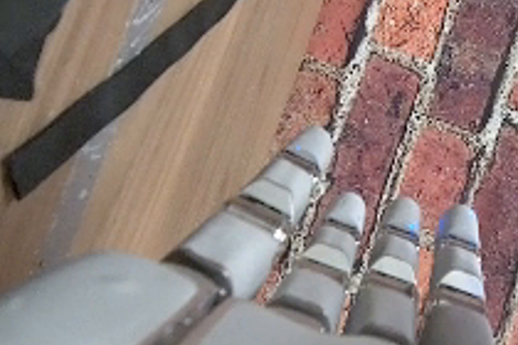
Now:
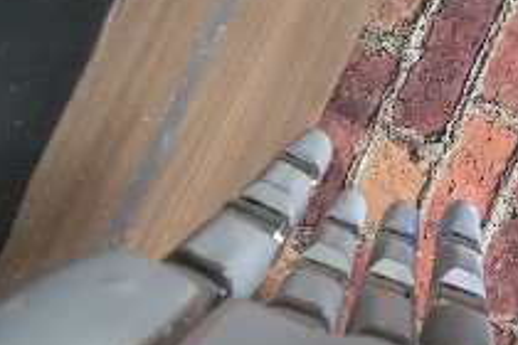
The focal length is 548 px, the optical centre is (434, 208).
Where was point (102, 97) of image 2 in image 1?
out of view
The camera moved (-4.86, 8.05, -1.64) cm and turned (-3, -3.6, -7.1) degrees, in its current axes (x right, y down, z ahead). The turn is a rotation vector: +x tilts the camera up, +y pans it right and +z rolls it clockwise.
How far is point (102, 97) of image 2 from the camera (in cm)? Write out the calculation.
In image 1: out of view, so can't triangulate
Estimated depth ≈ 18.7 cm
